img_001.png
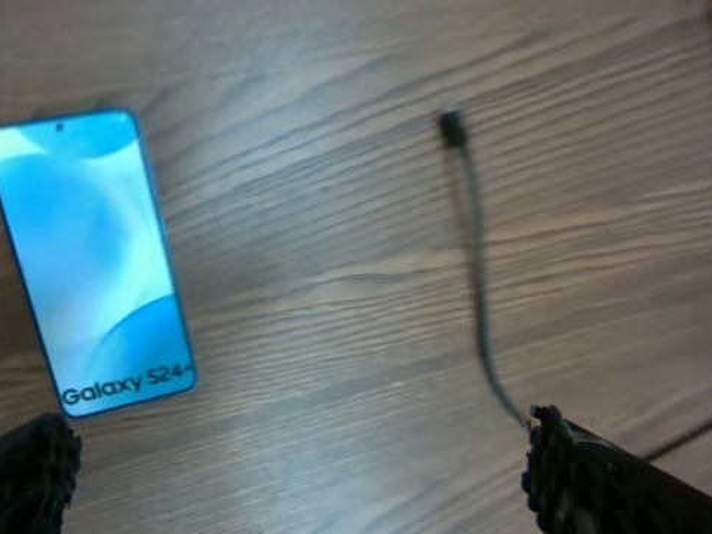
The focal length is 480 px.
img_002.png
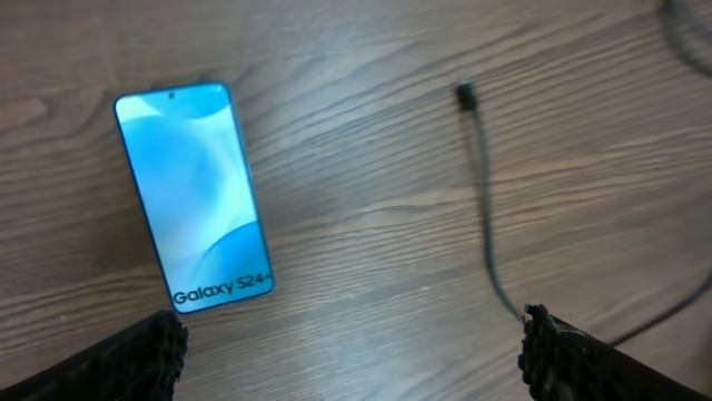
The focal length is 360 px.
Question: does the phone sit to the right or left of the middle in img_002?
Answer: Left.

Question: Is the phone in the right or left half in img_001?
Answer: Left.

